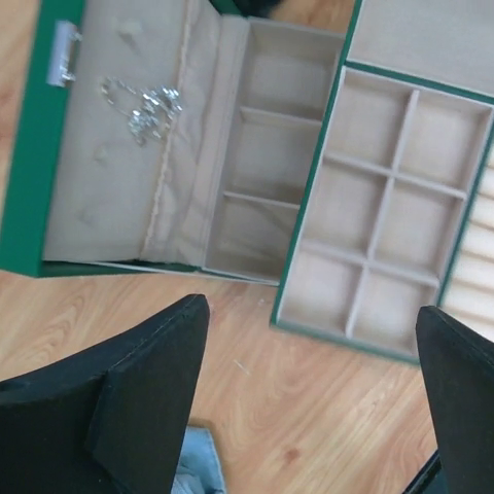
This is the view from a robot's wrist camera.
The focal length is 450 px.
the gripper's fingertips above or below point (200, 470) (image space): above
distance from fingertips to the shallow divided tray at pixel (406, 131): 133 mm
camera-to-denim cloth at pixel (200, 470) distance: 431 mm
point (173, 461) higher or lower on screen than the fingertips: lower
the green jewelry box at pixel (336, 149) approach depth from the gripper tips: 122 mm
